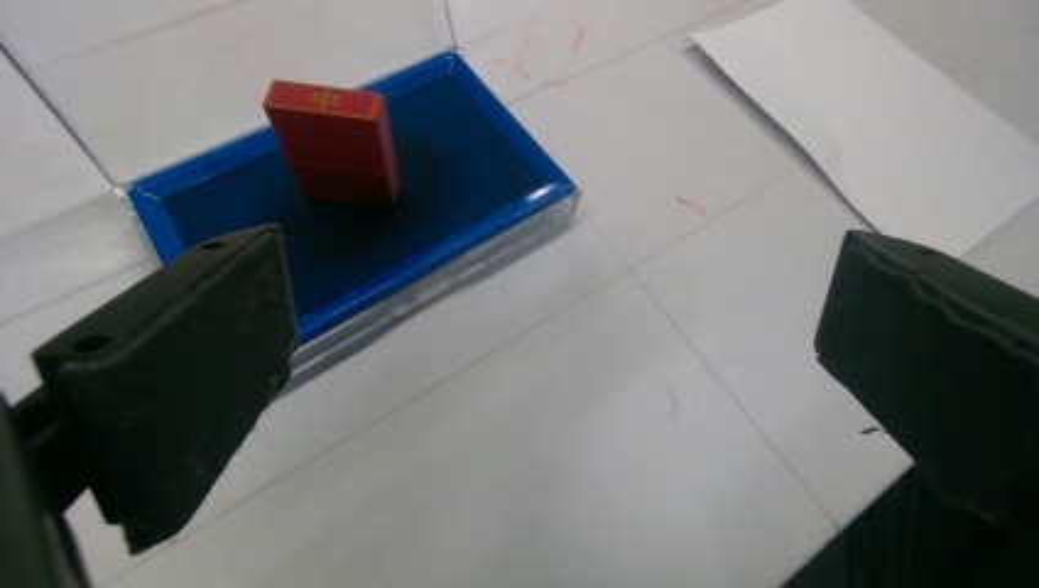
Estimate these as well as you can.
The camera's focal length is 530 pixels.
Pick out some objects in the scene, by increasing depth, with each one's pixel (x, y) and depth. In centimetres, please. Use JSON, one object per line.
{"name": "red cigarette box", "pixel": [336, 143], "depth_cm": 16.0}
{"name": "blue tray", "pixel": [471, 175], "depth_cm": 19.5}
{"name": "white paper sheet", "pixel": [915, 153], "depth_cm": 23.6}

